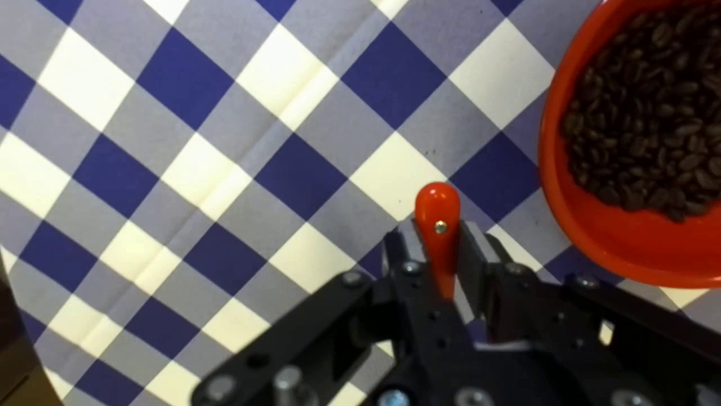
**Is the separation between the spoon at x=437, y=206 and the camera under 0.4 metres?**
yes

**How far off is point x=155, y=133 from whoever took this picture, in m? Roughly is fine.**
0.24

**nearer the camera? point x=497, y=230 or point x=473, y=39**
point x=473, y=39

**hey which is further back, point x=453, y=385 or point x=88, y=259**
point x=88, y=259

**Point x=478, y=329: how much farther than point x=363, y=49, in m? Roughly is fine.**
0.06

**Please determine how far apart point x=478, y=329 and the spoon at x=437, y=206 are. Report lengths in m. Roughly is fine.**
0.16

